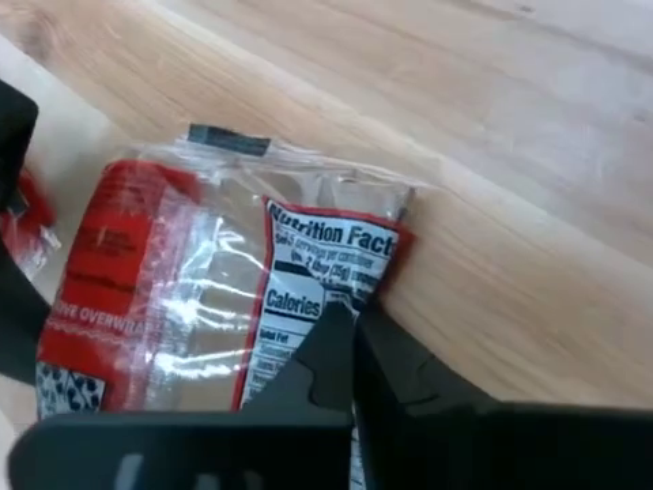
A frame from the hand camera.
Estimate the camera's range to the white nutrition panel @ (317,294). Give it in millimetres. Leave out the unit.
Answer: 106
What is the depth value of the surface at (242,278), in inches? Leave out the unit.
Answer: 4.4
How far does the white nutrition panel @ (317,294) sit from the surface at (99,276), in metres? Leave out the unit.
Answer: 0.062
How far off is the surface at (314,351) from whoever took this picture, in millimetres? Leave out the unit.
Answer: 77
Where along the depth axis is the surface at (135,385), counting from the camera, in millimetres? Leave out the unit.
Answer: 113
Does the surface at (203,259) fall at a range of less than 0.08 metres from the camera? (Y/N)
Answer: N
